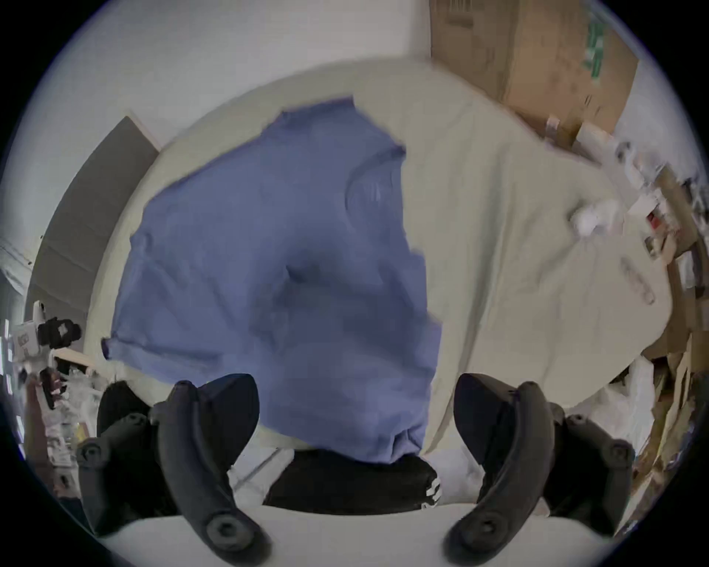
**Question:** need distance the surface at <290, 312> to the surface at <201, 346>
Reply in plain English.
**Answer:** Straight-line distance, the surface at <290, 312> to the surface at <201, 346>: 14.0 cm.

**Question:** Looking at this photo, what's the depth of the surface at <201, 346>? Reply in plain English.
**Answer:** The surface at <201, 346> lies at roughly 21.7 cm from the camera.

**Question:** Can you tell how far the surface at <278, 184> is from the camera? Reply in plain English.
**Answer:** Looking through the camera, the surface at <278, 184> is about 28.8 cm away.

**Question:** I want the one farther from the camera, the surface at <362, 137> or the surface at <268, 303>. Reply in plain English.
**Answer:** Comparing the surface at <362, 137> with the surface at <268, 303>, the object at greater depth is the surface at <362, 137>.

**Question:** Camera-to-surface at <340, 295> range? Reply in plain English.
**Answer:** Along the camera's viewing axis, the surface at <340, 295> is 21.1 cm out.

